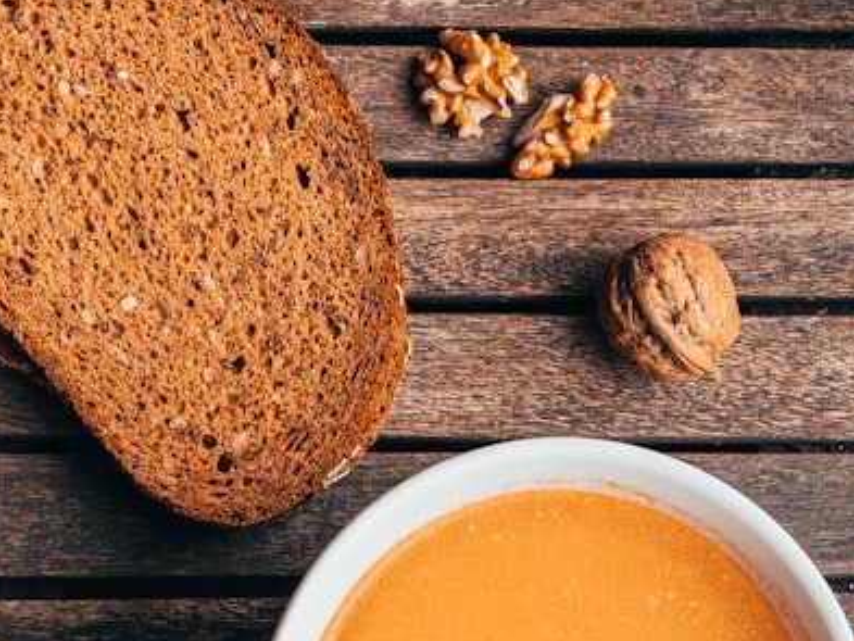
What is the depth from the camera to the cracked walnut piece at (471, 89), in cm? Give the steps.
Edges: (413, 82), (528, 82)
Physical span across the view ≈ 3.0 cm
Span in the image = 528 − 413 = 115 px
Focal length ≈ 2960 px
Depth = focal length × physical span / span in the image = 2960 × 3.0 / 115 = 77.2 cm
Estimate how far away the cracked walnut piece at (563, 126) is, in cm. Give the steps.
Edges: (510, 161), (615, 96)
Physical span across the view ≈ 3.2 cm
Span in the image = √((615 − 510)² + (161 − 96)²) = 123 px
Depth = focal length × physical span / span in the image = 2960 × 3.2 / 123 = 77.0 cm
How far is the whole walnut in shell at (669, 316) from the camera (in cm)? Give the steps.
Edges: (668, 232), (668, 382)
Physical span across the view ≈ 3.8 cm
Span in the image = 382 − 232 = 150 px
Depth = focal length × physical span / span in the image = 2960 × 3.8 / 150 = 75.0 cm
